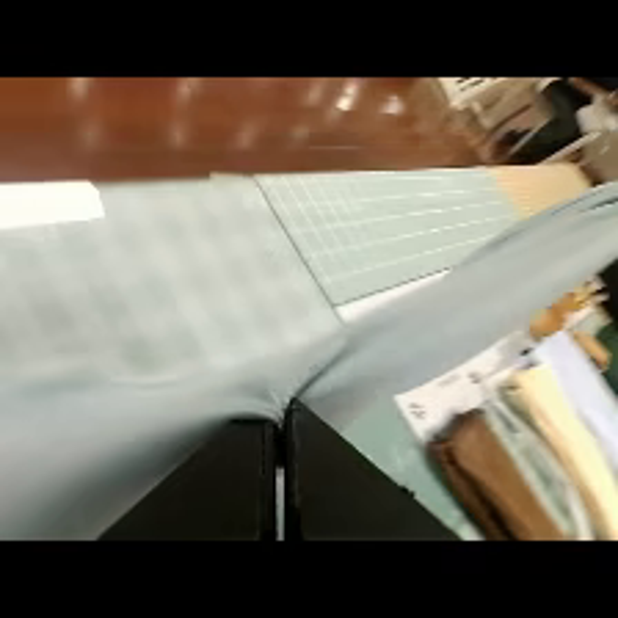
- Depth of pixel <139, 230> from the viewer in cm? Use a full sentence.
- The distance between the lens and pixel <139, 230> is 83.1 centimeters.
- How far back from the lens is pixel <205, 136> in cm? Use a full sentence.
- From where the picture was taken, pixel <205, 136> is about 104.9 centimeters away.
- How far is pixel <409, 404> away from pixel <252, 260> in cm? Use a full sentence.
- Taking depth into account, pixel <409, 404> and pixel <252, 260> are 33.6 centimeters apart.
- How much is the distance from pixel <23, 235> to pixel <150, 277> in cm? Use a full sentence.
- Going straight from pixel <23, 235> to pixel <150, 277> covers 15.4 centimeters.
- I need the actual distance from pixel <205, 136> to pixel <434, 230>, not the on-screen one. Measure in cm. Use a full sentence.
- The distance of pixel <205, 136> from pixel <434, 230> is about 59.1 centimeters.
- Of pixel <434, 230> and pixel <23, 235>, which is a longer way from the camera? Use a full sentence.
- From the camera's viewpoint, the farther of pixel <434, 230> and pixel <23, 235> is pixel <434, 230>.
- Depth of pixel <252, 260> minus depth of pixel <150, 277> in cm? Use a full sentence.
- Pixel <252, 260> is farther from the camera than pixel <150, 277> by 14.7 centimeters.
